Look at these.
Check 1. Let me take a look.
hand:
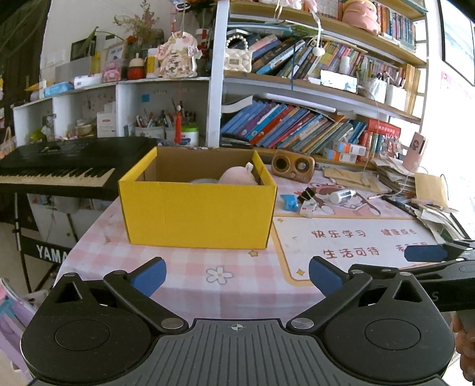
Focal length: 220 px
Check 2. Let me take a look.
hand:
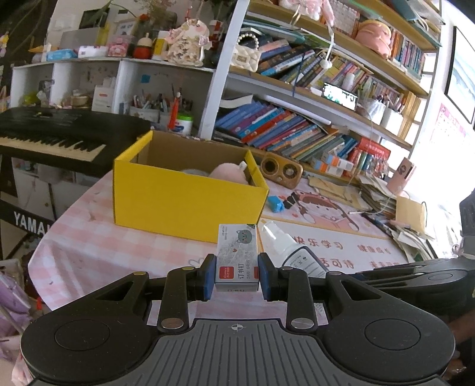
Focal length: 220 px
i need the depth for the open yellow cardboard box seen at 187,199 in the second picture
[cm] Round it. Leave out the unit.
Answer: 32
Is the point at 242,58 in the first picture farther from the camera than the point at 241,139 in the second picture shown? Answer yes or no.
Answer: No.
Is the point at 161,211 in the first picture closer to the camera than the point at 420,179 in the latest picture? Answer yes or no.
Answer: Yes.
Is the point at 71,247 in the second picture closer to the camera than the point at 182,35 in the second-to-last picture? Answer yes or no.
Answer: Yes.
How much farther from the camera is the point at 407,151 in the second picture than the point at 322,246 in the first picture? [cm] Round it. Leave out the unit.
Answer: 46
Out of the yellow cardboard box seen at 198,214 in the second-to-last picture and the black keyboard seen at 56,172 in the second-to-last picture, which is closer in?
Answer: yellow cardboard box
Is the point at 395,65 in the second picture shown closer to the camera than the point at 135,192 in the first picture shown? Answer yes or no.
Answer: No.
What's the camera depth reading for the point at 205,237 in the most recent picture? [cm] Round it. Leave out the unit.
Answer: 36
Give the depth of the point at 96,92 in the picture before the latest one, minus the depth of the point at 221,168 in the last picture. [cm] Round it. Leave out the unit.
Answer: 48
